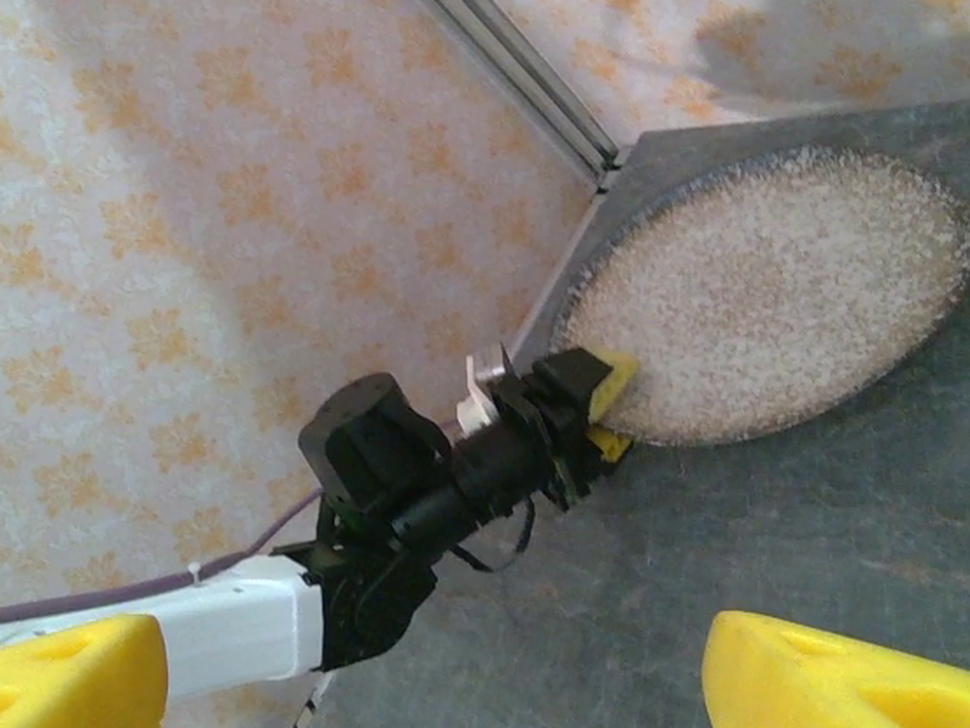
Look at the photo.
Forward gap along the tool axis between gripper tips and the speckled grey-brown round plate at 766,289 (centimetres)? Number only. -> 37.4
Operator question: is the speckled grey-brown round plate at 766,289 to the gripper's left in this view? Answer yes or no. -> no
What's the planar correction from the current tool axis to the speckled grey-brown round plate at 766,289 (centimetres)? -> 22.5 right and 6.9 down
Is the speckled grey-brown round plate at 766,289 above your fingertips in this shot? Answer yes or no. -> yes
